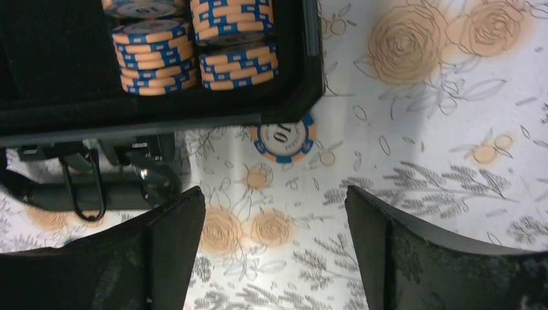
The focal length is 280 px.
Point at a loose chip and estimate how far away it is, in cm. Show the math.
Pixel: (284, 139)
Edge pixels: (256, 148), (314, 134)
Size in the image = √((314 − 256)² + (148 − 134)²) = 60 px
Actual size ≈ 3.8 cm
Distance from the camera = focal length × actual size / size in the image = 280 × 3.8 / 60 = 17.7 cm
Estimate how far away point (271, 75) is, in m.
0.126
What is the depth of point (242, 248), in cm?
20.3
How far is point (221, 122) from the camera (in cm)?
12.7
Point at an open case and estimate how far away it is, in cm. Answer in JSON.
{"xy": [161, 119], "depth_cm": 13.5}
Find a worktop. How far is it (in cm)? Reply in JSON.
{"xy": [439, 161], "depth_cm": 16.3}
